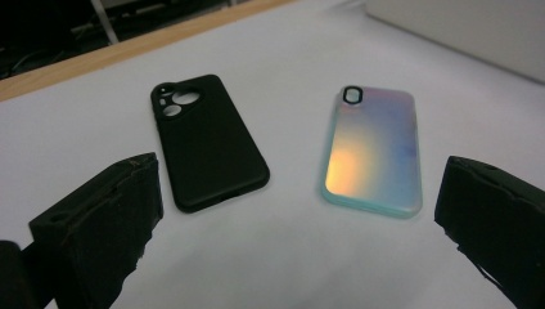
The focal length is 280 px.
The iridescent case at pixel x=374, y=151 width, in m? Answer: 0.078
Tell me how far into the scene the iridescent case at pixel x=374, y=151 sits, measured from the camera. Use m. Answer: 0.247
